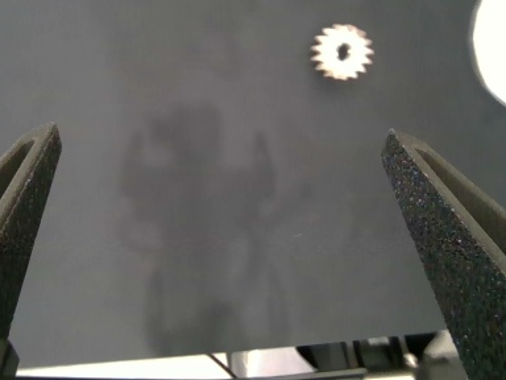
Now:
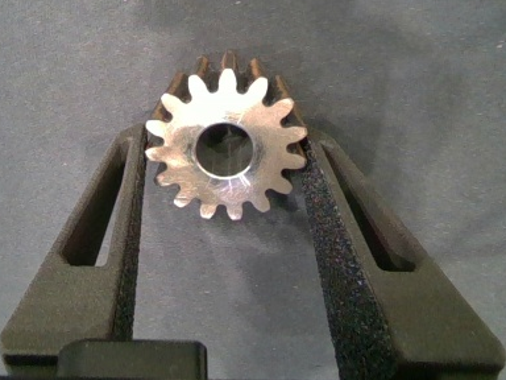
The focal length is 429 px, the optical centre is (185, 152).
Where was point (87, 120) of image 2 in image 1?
[282, 45]
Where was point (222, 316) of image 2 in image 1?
[312, 148]
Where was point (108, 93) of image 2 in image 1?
[294, 36]
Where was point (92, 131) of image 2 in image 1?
[283, 50]
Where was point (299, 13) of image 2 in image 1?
[368, 22]
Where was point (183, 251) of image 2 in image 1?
[304, 111]
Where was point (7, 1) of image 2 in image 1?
out of view
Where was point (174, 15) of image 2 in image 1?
[326, 13]
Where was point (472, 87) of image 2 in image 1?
[421, 60]
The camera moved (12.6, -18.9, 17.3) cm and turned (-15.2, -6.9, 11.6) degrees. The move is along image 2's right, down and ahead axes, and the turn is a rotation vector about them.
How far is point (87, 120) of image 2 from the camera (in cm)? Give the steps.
In image 1: (282, 45)
Lens distortion: small
Corrected for the turn = (282, 45) rotated by (15.2, 6.9, -11.6) degrees = (313, -121)
Shift in y = -121 - 120 = -241 px
Pixels from centre = -121 - 152 = -273 px
Depth = (focal length * move down - pixels from centre * move ahead) / shift = (429 * (-18.9) - (-273) * 17.3) / (-241) = (-8108.1 - (-4722.9)) / (-241) = -3385.2 / (-241) = 14.0 cm
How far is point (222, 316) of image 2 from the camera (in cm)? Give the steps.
In image 1: (312, 148)
Lens distortion: small
Corrected for the turn = (312, 148) rotated by (15.2, 6.9, -11.6) degrees = (362, -5)
Shift in y = -5 - 316 = -321 px
Pixels from centre = -5 - 152 = -157 px
Depth = (focal length * move down - pixels from centre * move ahead) / shift = (429 * (-18.9) - (-157) * 17.3) / (-321) = (-8108.1 - (-2716.1)) / (-321) = -5392 / (-321) = 16.8 cm
